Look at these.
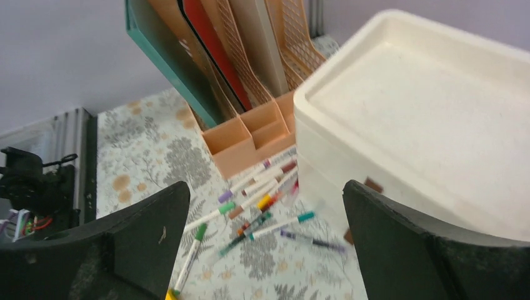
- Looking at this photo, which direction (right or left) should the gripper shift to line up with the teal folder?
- Left.
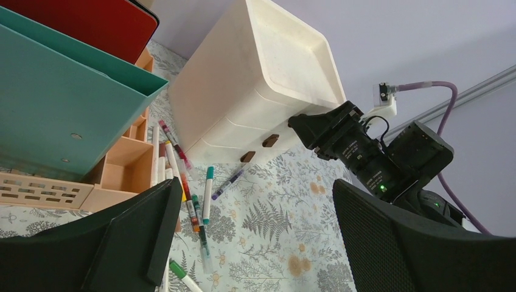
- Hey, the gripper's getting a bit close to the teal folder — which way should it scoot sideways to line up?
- Left.
